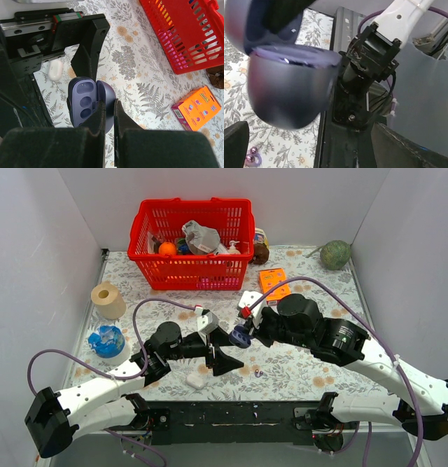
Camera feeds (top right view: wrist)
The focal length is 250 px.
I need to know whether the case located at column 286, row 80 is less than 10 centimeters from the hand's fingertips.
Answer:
yes
